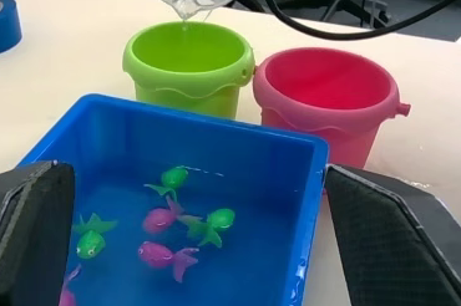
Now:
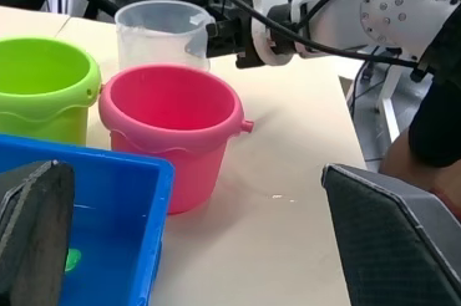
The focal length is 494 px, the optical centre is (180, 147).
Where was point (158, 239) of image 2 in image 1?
[316, 208]
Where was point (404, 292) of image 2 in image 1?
on the gripper
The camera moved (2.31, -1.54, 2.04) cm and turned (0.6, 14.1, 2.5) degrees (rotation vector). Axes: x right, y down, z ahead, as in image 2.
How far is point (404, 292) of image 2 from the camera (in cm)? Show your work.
Match in image 1: it moves with the camera, so can't triangulate
Depth ~ 6.9 cm
